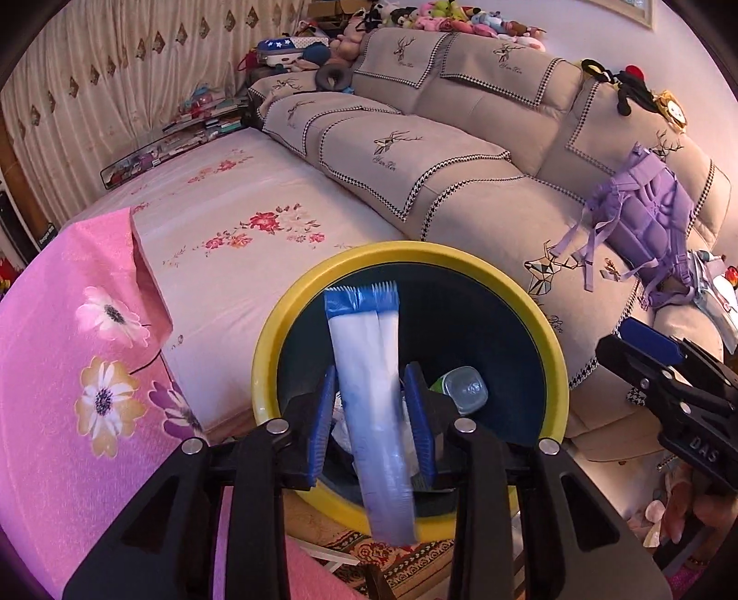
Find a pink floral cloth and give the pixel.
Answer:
(69, 369)

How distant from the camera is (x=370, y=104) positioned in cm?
122.4

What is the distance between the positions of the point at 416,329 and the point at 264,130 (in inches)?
71.35

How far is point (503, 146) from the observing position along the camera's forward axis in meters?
0.931

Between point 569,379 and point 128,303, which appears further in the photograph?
point 569,379

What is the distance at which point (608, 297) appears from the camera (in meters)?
0.485

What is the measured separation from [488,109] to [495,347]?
3.813 feet

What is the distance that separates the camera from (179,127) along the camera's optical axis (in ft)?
4.940

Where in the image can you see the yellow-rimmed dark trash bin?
(548,341)

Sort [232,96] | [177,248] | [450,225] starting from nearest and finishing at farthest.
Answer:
[450,225]
[177,248]
[232,96]

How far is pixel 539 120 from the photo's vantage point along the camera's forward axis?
0.791 m

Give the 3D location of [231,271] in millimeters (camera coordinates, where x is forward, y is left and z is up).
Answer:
(848, 440, 108)

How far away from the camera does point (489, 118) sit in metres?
0.926

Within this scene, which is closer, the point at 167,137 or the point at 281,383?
the point at 281,383

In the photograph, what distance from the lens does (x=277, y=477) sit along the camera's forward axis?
0.061m

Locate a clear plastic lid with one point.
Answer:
[466, 387]

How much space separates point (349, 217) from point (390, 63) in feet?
3.606

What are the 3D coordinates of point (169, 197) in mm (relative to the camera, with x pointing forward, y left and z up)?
(1168, 1055, 573)

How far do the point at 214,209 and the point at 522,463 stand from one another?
1319 mm

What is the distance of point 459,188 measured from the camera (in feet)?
2.342
